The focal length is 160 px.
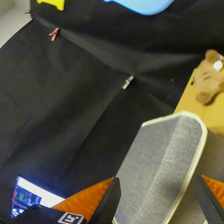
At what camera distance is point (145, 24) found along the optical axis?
649 mm

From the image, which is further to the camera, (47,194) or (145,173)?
(47,194)

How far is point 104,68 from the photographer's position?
110.1 centimetres

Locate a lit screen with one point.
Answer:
[26, 198]

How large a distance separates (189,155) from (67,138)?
879 mm

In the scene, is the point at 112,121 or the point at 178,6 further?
the point at 112,121

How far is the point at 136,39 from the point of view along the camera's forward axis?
0.80 meters

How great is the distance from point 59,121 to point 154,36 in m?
0.80

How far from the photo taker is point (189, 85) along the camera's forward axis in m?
0.67

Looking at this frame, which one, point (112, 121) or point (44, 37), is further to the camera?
point (44, 37)

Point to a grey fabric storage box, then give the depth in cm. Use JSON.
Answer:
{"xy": [217, 162], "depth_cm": 23.1}

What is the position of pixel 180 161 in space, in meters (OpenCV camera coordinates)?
(0.099, 0.088, 0.212)

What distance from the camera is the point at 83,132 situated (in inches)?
39.23

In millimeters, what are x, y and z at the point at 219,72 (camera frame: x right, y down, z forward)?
(342, -155, 416)

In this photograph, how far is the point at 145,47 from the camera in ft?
2.75

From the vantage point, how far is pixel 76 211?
3.31 inches

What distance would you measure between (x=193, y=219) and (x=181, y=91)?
0.89 metres

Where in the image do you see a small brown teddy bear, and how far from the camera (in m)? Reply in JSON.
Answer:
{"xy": [210, 78], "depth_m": 0.423}

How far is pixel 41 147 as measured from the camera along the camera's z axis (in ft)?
3.13

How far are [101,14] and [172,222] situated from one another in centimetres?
101.3
